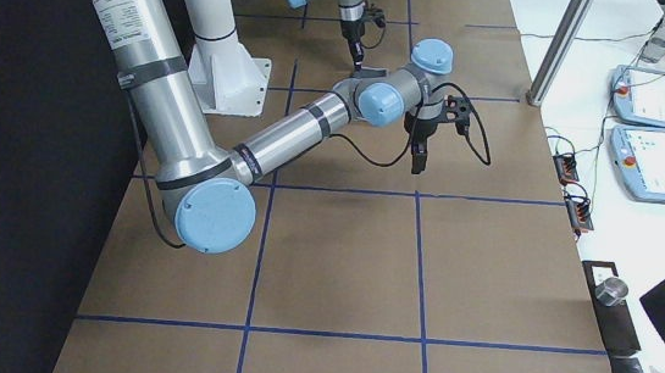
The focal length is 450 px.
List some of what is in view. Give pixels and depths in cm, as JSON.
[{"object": "aluminium frame post", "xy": [583, 4], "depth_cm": 114.2}, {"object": "black metal plate", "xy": [619, 333], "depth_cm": 105.5}, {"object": "silver metal cylinder", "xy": [613, 290], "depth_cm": 109.4}]
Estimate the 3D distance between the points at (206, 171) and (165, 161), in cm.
6.4
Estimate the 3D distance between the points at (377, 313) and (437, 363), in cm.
16.7
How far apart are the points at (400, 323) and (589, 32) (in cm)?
156.2
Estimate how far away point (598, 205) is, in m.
1.34
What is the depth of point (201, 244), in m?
0.65
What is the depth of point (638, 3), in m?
1.97
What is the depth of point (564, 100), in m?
1.60
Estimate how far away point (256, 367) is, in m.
0.97
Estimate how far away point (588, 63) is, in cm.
172.1
